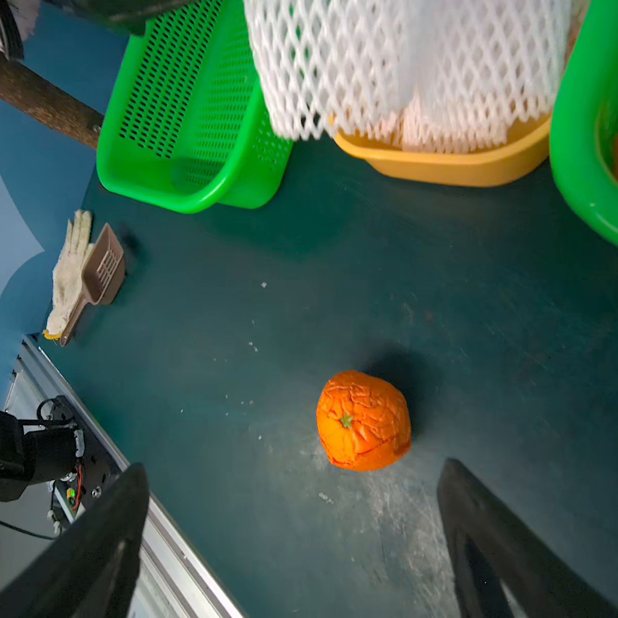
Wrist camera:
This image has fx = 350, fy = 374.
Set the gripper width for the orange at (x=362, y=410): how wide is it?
roughly 0.059 m

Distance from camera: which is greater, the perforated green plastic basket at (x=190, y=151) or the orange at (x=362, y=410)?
The perforated green plastic basket is farther.

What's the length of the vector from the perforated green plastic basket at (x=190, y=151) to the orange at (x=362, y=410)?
It's about 0.398 m.

